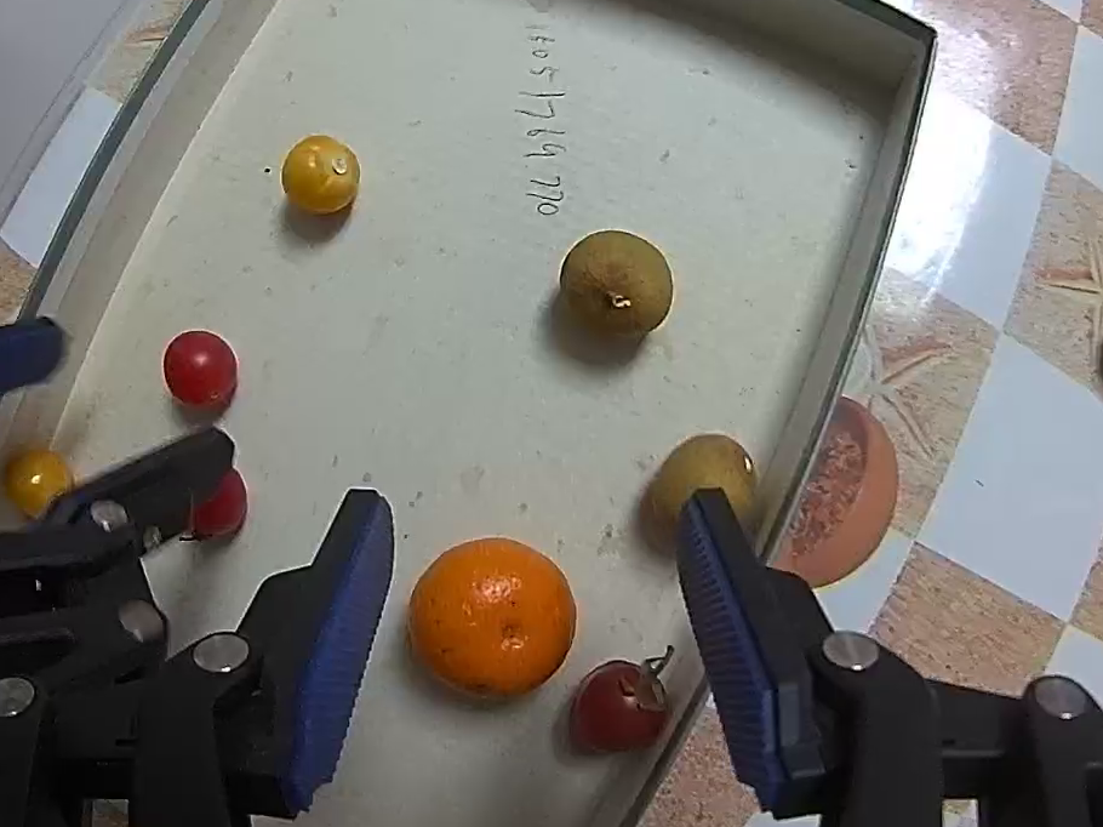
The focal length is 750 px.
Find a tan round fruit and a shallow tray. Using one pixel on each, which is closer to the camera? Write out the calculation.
Tan round fruit: pixel (613, 279), depth ≈ 17.7 cm
Shallow tray: pixel (539, 66), depth ≈ 21.9 cm
Compare the depths: 17.7 < 21.9
Closer to the camera: tan round fruit
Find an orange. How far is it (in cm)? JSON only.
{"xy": [492, 614], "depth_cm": 15.8}
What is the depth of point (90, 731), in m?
0.07
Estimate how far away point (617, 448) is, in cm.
19.4
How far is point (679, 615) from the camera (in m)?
0.18
